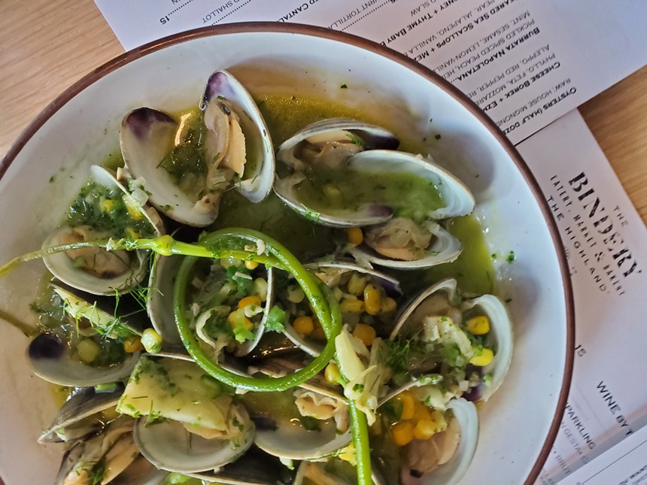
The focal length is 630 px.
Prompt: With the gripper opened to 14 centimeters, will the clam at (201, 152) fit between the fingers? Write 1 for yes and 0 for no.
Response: 1

